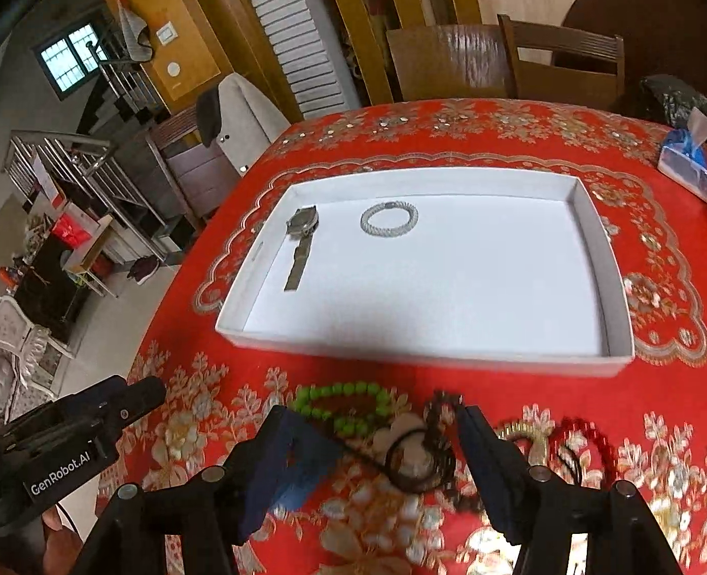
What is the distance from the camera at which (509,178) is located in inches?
11.38

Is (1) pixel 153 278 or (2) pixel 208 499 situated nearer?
(2) pixel 208 499

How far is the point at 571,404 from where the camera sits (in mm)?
168

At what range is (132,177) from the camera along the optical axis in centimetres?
186.4

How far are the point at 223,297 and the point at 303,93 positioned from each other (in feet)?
3.312

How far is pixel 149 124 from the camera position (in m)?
2.431

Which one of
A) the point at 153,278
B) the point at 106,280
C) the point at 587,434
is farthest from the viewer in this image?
the point at 106,280

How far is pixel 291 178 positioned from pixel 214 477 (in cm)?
45.6

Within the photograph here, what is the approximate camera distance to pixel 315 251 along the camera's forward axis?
0.330m

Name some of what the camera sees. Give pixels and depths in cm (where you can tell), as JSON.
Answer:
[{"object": "dark bead string", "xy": [421, 459]}, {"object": "green bead bracelet", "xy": [340, 403]}, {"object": "blue box", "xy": [312, 459], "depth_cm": 18.0}, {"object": "white tray", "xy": [606, 276], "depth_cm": 19.6}, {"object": "silver mesh bracelet", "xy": [389, 219]}, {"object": "gold ring-shaped bracelet", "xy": [518, 436]}]

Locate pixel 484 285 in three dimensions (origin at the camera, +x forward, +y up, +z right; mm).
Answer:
(245, 4, 108)

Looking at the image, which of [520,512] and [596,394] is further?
[596,394]

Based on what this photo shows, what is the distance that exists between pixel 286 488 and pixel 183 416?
0.153 meters

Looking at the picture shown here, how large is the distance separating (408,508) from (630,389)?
0.186 m

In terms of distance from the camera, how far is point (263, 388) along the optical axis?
252 millimetres

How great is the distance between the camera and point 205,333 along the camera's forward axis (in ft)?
1.037

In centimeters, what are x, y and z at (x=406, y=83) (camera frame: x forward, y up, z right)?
(86.0, 67.5, 15.8)

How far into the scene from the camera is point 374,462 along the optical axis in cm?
18.8
